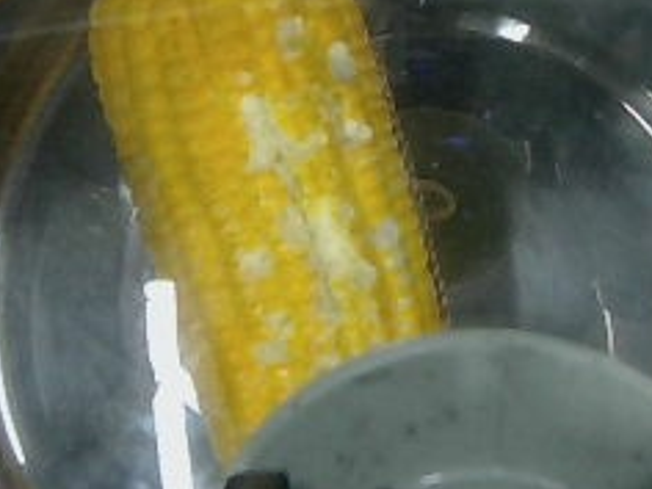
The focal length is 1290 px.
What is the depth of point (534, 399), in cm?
14.7
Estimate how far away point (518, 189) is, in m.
0.284
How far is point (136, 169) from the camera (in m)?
0.232
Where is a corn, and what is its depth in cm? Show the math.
Position in the image: (244, 89)
Edges: (141, 217), (397, 138)
Span in pixels = √((397 - 141)² + (217 - 138)²) = 268 px
Real span ≈ 4.9 cm
Distance = focal length × real span / span in pixels = 1290 × 4.9 / 268 = 23.6 cm
